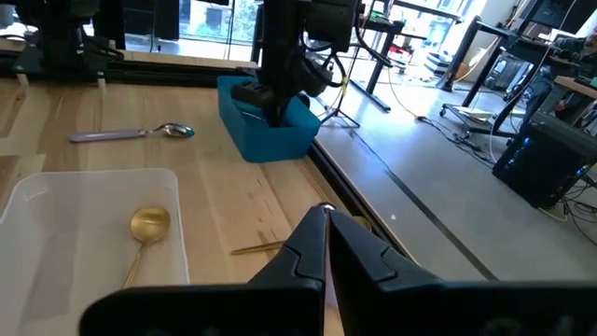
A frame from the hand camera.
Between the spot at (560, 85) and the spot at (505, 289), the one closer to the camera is the spot at (505, 289).
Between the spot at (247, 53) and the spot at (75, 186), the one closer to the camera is the spot at (75, 186).
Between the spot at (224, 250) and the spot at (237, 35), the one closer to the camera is the spot at (224, 250).
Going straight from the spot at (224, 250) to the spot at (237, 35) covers 10.9 feet.
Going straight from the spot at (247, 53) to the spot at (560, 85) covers 9.5 feet.
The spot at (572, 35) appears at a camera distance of 9.1 feet.
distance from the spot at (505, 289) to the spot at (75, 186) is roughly 1.1 feet
